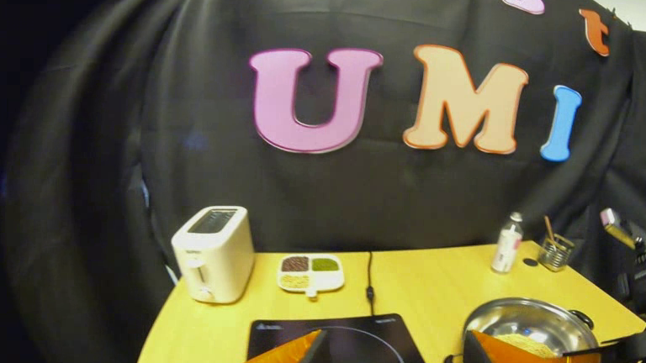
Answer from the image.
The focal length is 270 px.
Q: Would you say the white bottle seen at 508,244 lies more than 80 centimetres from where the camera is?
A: no
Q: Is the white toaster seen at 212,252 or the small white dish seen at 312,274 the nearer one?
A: the white toaster
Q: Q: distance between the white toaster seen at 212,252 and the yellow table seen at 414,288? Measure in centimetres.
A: 44.6 centimetres
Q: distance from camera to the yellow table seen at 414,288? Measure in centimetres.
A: 54.1 centimetres
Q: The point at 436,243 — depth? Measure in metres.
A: 0.732 metres
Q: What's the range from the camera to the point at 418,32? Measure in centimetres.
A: 53.9 centimetres
